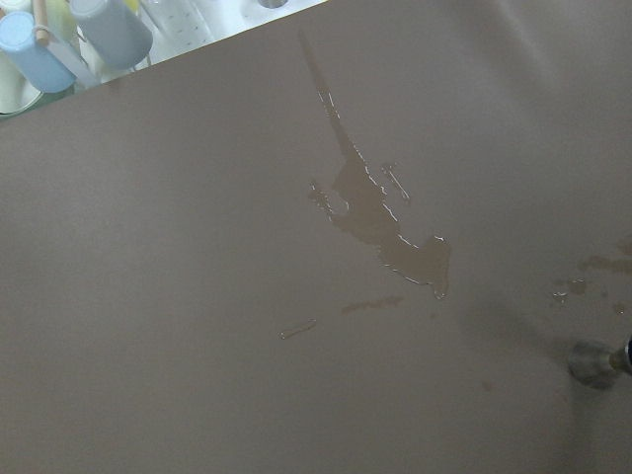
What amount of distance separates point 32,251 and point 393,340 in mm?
419

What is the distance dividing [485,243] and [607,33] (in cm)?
26.6

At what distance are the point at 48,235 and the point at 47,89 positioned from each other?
0.219 m

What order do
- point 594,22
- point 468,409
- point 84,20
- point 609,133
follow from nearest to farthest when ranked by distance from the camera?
point 468,409, point 609,133, point 594,22, point 84,20

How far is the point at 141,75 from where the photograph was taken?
568mm

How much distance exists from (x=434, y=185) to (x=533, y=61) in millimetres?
173

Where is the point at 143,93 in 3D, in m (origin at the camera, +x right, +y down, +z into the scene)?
(-0.211, -0.179, 0.561)

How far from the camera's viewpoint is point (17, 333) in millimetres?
503

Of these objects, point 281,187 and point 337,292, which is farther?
point 281,187

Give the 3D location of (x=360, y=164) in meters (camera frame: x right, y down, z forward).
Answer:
(0.047, -0.080, 0.488)

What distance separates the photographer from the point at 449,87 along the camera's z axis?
494mm

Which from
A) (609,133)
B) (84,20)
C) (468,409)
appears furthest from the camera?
(84,20)

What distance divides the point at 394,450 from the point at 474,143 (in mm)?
307

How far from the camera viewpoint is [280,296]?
1.520 feet

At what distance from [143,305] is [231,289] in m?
0.097

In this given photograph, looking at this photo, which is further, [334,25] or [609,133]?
[334,25]

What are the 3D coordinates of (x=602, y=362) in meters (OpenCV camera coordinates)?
(0.248, 0.107, 0.397)

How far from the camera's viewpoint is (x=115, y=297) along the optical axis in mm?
494

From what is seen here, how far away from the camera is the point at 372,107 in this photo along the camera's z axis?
0.504m

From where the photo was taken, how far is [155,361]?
18.39 inches

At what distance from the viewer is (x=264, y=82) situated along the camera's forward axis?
53.6 centimetres

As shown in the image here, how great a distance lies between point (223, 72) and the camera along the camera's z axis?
54.9cm

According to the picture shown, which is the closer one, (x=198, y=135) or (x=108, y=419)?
(x=108, y=419)
